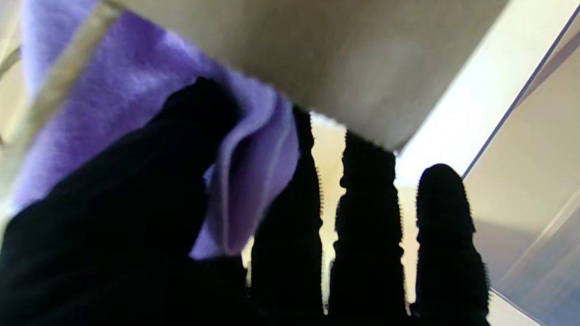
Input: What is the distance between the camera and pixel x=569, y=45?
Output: around 40.0 centimetres
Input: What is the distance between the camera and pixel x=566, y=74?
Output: around 40.3 centimetres
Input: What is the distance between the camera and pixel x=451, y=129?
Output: around 44.1 centimetres
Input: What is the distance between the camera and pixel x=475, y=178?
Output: around 44.5 centimetres
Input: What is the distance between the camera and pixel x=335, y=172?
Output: around 45.5 centimetres
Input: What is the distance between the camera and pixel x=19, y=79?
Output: around 44.7 centimetres
